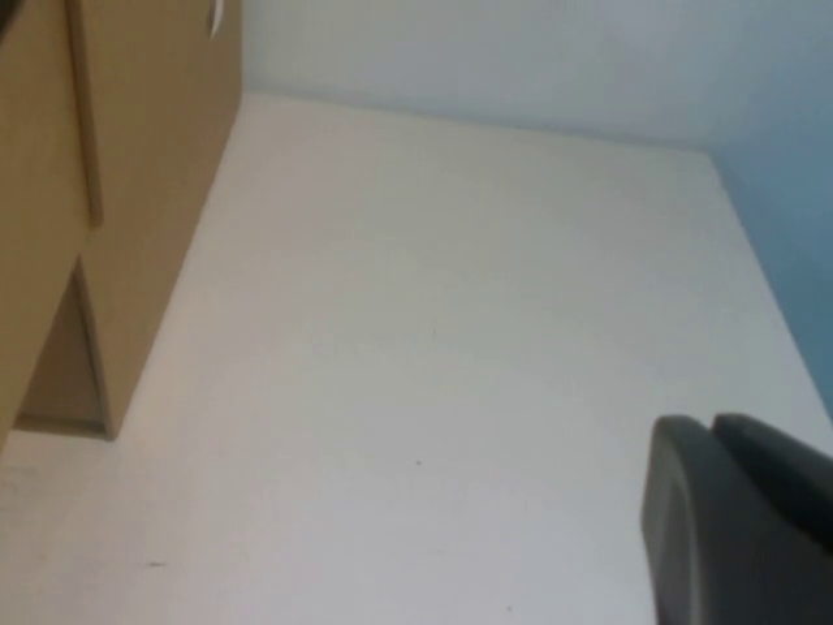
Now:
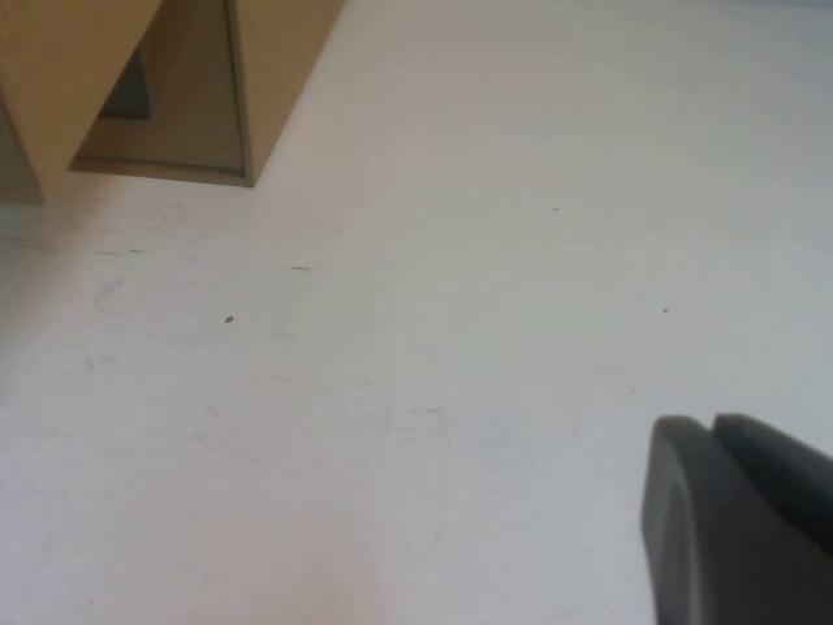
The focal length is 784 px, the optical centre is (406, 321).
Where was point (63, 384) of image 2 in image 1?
out of view
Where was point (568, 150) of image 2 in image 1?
[433, 378]
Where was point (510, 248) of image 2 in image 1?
[367, 528]
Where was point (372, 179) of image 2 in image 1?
[238, 423]
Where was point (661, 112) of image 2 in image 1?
[525, 322]
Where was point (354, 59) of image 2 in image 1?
[230, 231]
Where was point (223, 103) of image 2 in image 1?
[80, 370]
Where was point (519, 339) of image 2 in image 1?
out of view
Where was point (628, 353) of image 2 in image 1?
out of view
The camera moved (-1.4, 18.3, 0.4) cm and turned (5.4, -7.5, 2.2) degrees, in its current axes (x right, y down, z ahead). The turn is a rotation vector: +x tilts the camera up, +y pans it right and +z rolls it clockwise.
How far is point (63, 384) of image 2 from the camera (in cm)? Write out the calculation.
Match in image 1: out of view, so can't triangulate
Depth ~ 31.3 cm
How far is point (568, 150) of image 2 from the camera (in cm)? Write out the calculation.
Match in image 1: (433, 378)
Lens distortion: small
With the camera's turn undone = (433, 378) rotated by (-5.4, 7.5, -2.2) degrees = (541, 451)
Parallax in y = 451 - 150 = 301 px
Pixels from centre = 451 - 321 = 130 px
Depth = (focal length * move down - pixels from centre * move ahead) / parallax = (784 * 18.3 - 130 * 0.4) / 301 = (14347.2 - 52) / 301 = 14295.2 / 301 = 47.5 cm
